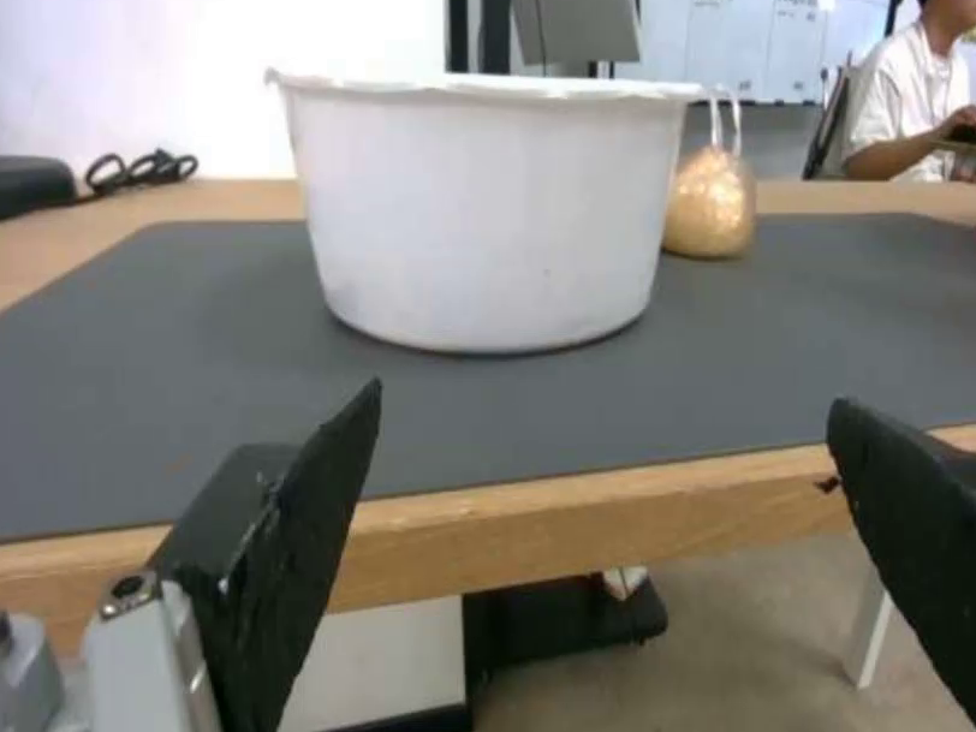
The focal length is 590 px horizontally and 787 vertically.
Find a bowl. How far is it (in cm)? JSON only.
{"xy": [486, 210], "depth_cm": 25.4}
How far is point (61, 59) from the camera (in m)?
0.67
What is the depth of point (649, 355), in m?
0.30
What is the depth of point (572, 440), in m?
0.23
